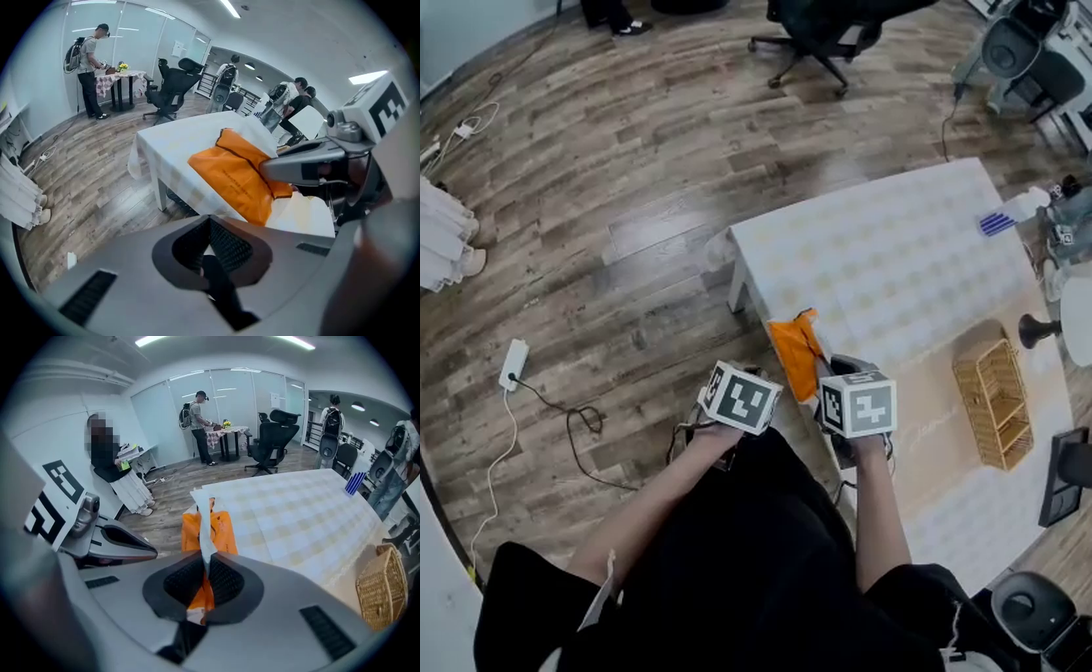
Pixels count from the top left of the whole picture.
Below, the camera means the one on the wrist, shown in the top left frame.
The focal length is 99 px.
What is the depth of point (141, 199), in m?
0.725
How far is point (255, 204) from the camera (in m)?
0.120
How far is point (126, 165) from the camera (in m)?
0.829
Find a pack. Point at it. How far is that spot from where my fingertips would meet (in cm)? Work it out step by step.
Where the fingertips would meet: pixel (217, 213), depth ≈ 11.0 cm
Pack: pixel (236, 174), depth ≈ 12.6 cm
Forward = object depth − fingertip depth = 12.6 − 11.0 = 1.6 cm
Right of the fingertips ≈ 2.6 cm
Down from the fingertips ≈ -4.6 cm
Straight-line distance = √(forward² + right² + down²) = √(1.6² + 2.6² + (-4.6)²) = 5.5 cm
